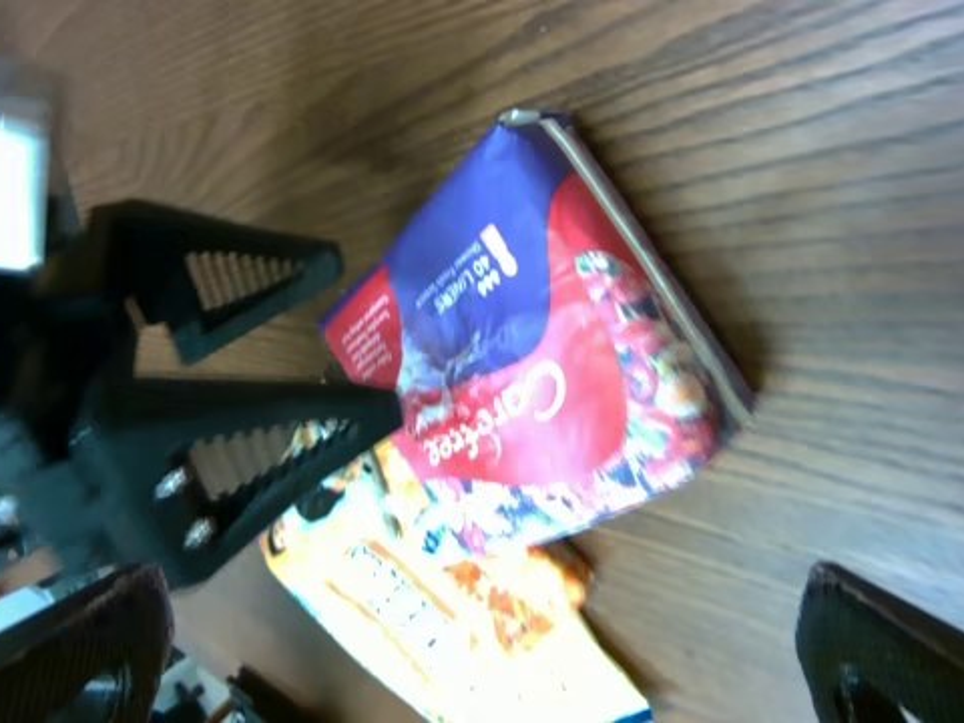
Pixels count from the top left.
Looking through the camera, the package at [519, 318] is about 0.200 meters away.
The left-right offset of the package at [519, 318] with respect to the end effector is 0.011 meters to the right.
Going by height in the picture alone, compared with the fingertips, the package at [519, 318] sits higher.
